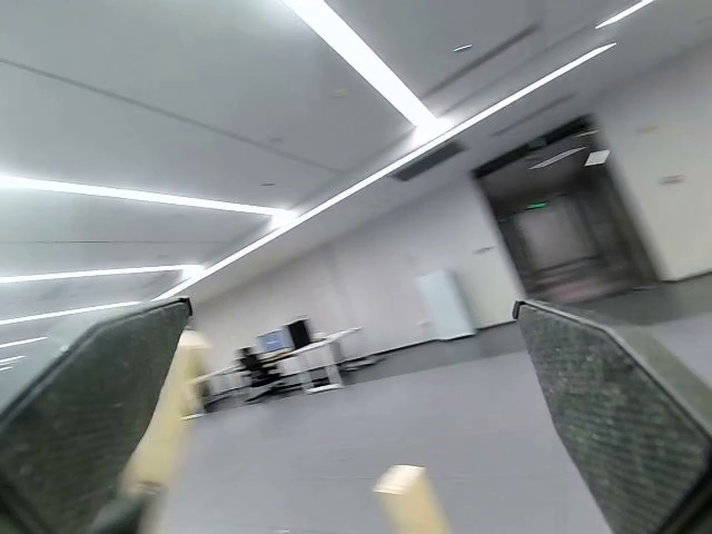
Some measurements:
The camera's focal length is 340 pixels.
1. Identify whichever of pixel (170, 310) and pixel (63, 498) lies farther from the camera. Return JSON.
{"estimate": "pixel (170, 310)"}
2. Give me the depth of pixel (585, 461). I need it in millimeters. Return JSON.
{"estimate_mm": 79}
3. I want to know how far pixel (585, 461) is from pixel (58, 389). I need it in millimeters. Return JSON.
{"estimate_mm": 113}
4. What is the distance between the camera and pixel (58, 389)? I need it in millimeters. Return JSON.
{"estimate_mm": 63}
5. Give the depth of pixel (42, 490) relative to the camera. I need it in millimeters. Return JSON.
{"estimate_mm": 62}
